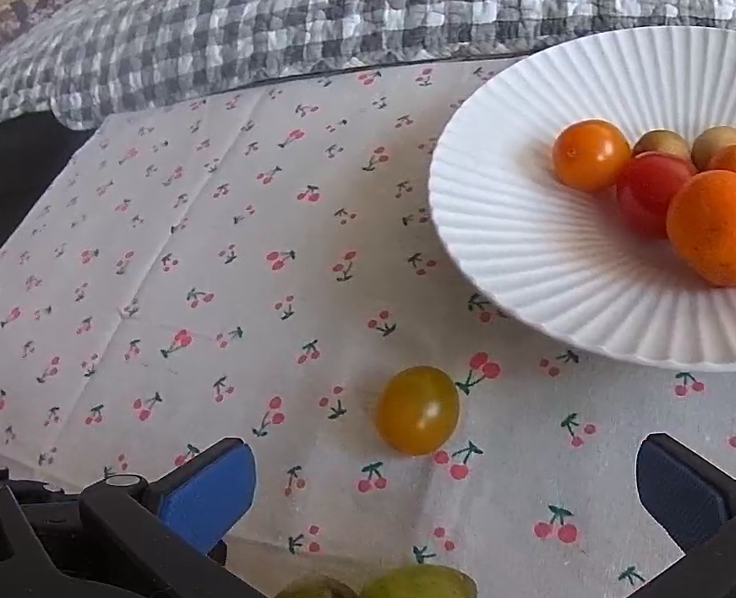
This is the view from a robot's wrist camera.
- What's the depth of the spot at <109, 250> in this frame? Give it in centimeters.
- 38.2 cm
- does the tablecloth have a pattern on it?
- yes, it does
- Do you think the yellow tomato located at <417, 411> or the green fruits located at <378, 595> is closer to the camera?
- the green fruits
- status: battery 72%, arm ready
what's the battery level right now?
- The battery is at 72%.
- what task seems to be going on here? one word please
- sorting
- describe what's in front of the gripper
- A table is covered with a white cloth printed with small pink cherries, and a ridged white plate on the right holds several small round fruits or tomatoes in orange, red and brownish tones. A yellowish tomato-like fruit sits on the cloth between the gripper's two fingers, with a couple of greenish ones at the bottom edge. A grey and white checked quilted fabric runs along the back.
